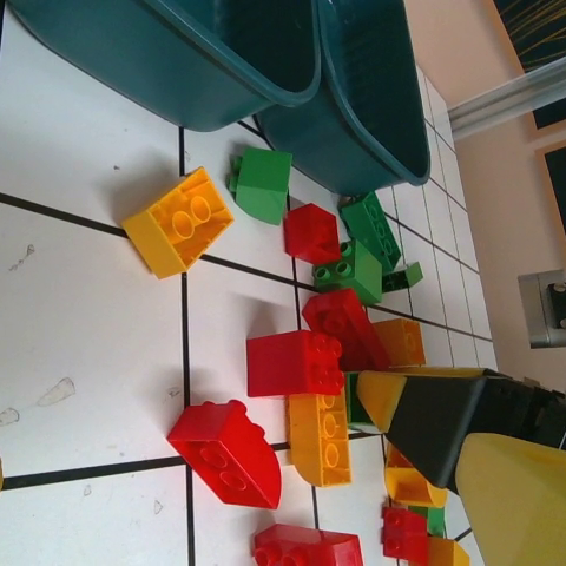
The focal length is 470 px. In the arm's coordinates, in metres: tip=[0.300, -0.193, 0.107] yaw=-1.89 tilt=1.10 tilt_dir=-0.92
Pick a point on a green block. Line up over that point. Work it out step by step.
Green block: at (260, 179)
Spot straight below the gripper: (8, 456)
Offset right in the picture ≈ 0.109 m
Offset up in the picture ≈ 0.150 m
Picture right, in the arm's axes = (cos(yaw), sin(yaw)) = (cos(-1.89), sin(-1.89)) = (-0.314, -0.949)
Picture up, in the arm's axes = (-sin(yaw), cos(yaw)) = (0.949, -0.314)
Move = offset right · picture right + offset up · picture up = 0.109 · (-0.314, -0.949) + 0.150 · (0.949, -0.314) = (0.108, -0.151) m
Goal = tip + move = (0.300, -0.193) + (0.108, -0.151) = (0.408, -0.344) m
Length of the move = √(0.108² + (-0.151)²) = 0.186 m
Lined up before moving (within 0.02 m)? 0.186 ≥ 0.02, so no
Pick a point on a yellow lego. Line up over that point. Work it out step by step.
Yellow lego: at (172, 232)
Spot straight below the gripper: (8, 456)
Offset right in the picture ≈ 0.047 m
Offset up in the picture ≈ 0.093 m
Picture right, in the arm's axes = (cos(yaw), sin(yaw)) = (cos(-1.89), sin(-1.89)) = (-0.314, -0.949)
Picture up, in the arm's axes = (-sin(yaw), cos(yaw)) = (0.949, -0.314)
Move = offset right · picture right + offset up · picture up = 0.047 · (-0.314, -0.949) + 0.093 · (0.949, -0.314) = (0.073, -0.074) m
Goal = tip + move = (0.300, -0.193) + (0.073, -0.074) = (0.373, -0.267) m
Length of the move = √(0.073² + (-0.074)²) = 0.104 m
Lined up before moving (within 0.02 m)? 0.104 ≥ 0.02, so no
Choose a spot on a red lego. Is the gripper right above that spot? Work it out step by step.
Red lego: at (228, 451)
Spot straight below the gripper: (8, 456)
Offset right in the picture ≈ 0.074 m
Offset up in the picture ≈ 0.002 m
Picture right, in the arm's axes = (cos(yaw), sin(yaw)) = (cos(-1.89), sin(-1.89)) = (-0.314, -0.949)
Picture up, in the arm's axes = (-sin(yaw), cos(yaw)) = (0.949, -0.314)
Move = offset right · picture right + offset up · picture up = 0.074 · (-0.314, -0.949) + 0.002 · (0.949, -0.314) = (-0.021, -0.071) m
Goal = tip + move = (0.300, -0.193) + (-0.021, -0.071) = (0.279, -0.264) m
Length of the move = √((-0.021)² + (-0.071)²) = 0.074 m
Lined up (within 0.02 m)? 0.074 ≥ 0.02, so no
